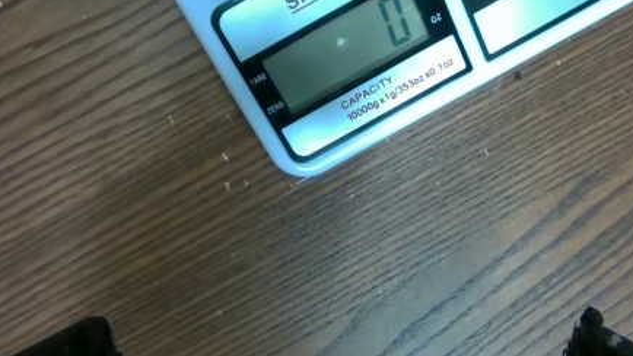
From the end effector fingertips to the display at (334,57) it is 91 mm.
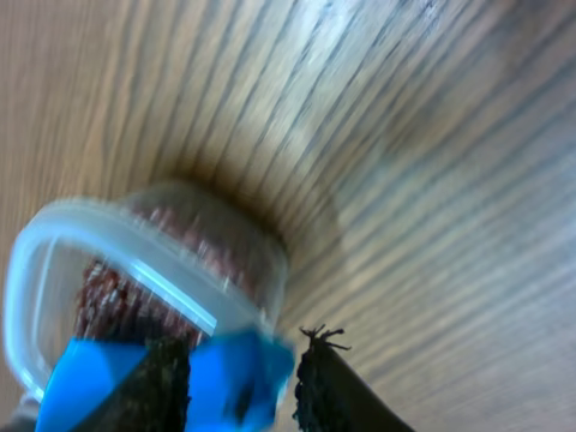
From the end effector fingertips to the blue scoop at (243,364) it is 13 mm.
